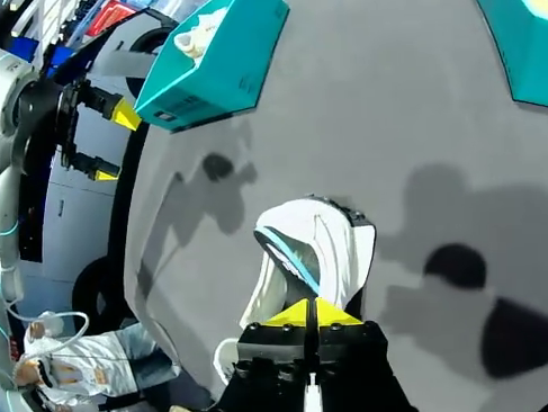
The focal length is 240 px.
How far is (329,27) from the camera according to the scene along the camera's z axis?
1.122 ft

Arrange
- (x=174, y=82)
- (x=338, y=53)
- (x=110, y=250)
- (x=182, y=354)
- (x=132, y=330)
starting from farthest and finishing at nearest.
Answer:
(x=110, y=250), (x=132, y=330), (x=182, y=354), (x=174, y=82), (x=338, y=53)

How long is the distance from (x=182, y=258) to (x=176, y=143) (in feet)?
1.032

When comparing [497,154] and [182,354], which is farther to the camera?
[182,354]

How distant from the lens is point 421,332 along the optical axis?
0.192 meters

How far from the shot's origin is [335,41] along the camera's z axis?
12.90 inches

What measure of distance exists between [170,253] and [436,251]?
1.762 ft

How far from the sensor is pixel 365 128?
0.901ft

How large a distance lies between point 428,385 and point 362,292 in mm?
147

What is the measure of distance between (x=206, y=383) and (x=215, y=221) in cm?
35.9

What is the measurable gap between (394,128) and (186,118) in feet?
1.519

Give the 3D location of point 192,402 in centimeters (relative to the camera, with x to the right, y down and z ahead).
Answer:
(-93.5, 195.3, 171.8)

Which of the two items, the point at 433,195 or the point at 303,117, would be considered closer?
the point at 433,195

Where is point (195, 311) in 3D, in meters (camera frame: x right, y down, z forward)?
(-0.170, 0.212, 0.441)

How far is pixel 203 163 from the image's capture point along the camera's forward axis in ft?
1.609

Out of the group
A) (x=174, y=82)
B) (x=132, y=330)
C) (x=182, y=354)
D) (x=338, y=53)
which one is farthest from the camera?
(x=132, y=330)

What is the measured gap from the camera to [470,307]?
0.538ft

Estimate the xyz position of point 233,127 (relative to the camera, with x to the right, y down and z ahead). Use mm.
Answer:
(-82, -151, 445)

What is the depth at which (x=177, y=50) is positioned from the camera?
591mm

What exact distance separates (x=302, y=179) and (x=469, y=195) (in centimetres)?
21.4

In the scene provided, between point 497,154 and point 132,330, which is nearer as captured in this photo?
point 497,154

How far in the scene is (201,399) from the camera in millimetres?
1622

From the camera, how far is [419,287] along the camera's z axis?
206mm
